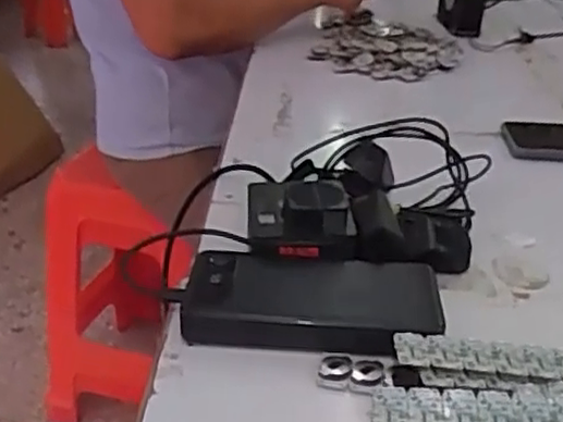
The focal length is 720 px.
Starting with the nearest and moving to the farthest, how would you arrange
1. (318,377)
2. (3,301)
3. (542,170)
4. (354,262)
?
(318,377), (354,262), (542,170), (3,301)

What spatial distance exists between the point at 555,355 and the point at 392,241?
0.12 m

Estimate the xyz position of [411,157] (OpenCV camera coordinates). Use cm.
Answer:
(10.5, -4.4, 58.1)

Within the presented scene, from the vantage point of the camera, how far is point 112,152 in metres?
1.17

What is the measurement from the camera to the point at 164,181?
116.1 centimetres

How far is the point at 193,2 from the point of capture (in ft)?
3.11

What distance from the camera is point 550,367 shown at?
39.5 cm

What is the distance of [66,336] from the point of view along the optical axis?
4.502 feet

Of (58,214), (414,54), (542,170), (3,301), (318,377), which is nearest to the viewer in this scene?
(318,377)

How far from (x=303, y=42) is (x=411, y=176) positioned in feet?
1.69

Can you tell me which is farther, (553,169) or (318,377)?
(553,169)

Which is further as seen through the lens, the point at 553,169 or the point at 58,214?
the point at 58,214

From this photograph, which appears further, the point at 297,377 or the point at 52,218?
the point at 52,218

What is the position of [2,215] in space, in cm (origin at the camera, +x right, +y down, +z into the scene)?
(-87.3, 1.5, 228.7)

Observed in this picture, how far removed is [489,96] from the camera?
0.96m

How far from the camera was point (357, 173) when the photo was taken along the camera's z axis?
22.82 inches

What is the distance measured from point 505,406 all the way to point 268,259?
0.18m

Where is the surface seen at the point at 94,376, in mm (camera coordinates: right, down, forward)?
(-356, 316, 1383)

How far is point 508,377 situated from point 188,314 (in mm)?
183

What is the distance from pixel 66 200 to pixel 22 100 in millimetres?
1434

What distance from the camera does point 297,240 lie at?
0.47m

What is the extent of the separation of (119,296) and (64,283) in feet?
1.23

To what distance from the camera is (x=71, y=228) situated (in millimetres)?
1287
